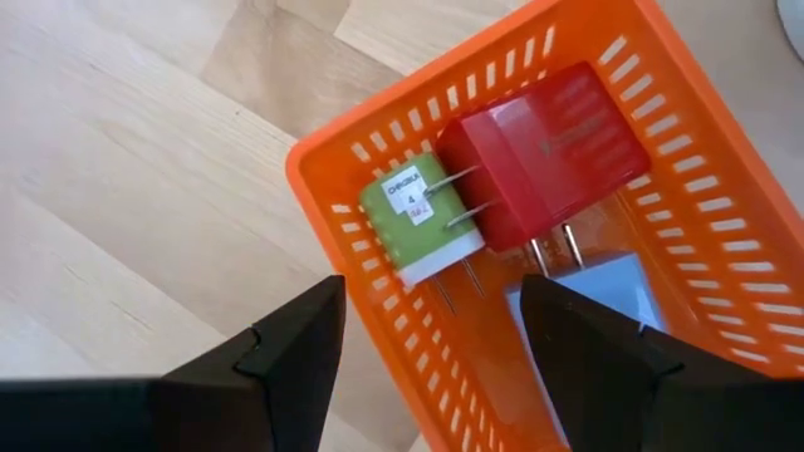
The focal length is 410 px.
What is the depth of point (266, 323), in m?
0.076
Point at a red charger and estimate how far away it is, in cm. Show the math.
Position in the image: (548, 150)
Opposite edges: (462, 197), (617, 110)
Apparent span = √((617 − 462)² + (197 − 110)²) = 178 px
True span ≈ 5.8 cm
Depth = focal length × true span / apparent span = 410 × 5.8 / 178 = 13.4 cm
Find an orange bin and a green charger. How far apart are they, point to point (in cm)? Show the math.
Orange bin: at (707, 220), depth ≈ 12.6 cm
Green charger: at (420, 219), depth ≈ 13.7 cm
Difference in the image plane ≈ 8.9 cm
Depth difference = 13.7 − 12.6 = 1.1 cm
Total distance = √(difference in the image plane² + depth difference²) = √(8.9² + 1.1²) = 9.0 cm
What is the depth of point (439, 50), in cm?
17.5
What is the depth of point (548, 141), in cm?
13.0
